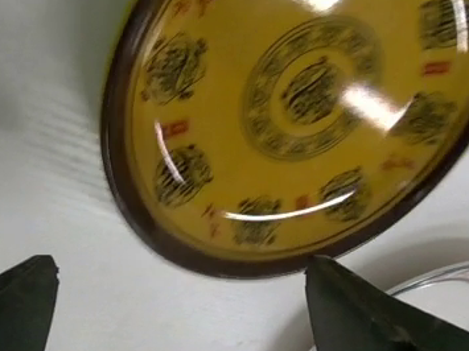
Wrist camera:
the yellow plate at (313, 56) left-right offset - 0.044 metres to the right
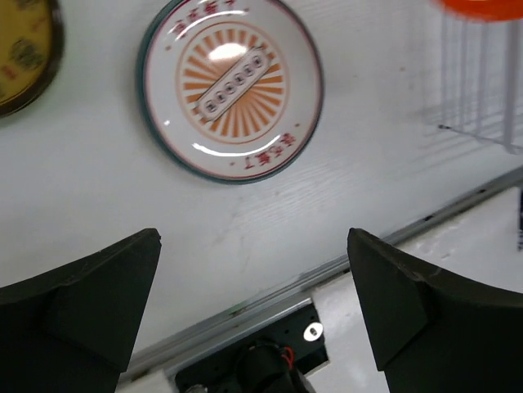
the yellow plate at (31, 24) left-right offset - 0.167 metres to the left
